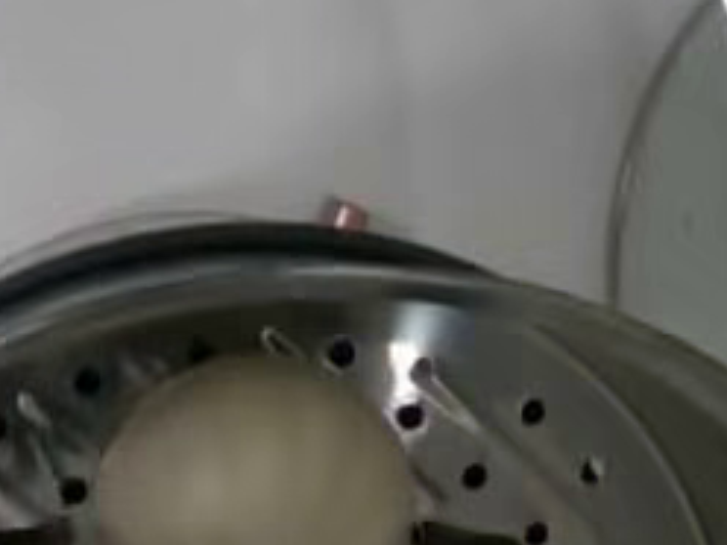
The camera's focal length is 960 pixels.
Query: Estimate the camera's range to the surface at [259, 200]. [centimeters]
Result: 37.8cm
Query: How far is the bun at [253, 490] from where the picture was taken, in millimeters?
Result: 223mm
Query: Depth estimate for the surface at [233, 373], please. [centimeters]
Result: 23.6cm
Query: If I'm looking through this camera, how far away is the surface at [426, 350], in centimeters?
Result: 24.3cm
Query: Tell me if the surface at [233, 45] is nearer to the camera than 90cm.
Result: yes
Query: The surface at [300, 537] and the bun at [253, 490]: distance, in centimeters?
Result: 1.5cm
